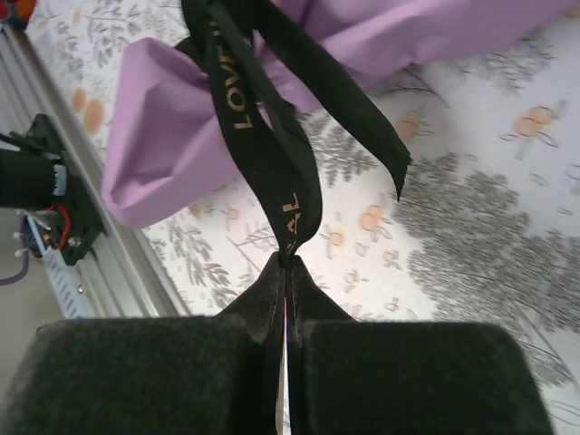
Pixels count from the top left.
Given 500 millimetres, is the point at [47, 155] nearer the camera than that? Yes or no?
yes

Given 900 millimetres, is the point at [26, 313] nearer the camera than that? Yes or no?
yes

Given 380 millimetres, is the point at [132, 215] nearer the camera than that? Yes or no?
yes

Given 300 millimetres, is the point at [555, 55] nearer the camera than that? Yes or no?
yes

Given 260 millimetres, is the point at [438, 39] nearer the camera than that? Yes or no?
yes

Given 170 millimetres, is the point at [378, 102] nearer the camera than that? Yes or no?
no

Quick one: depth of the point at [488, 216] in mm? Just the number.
187

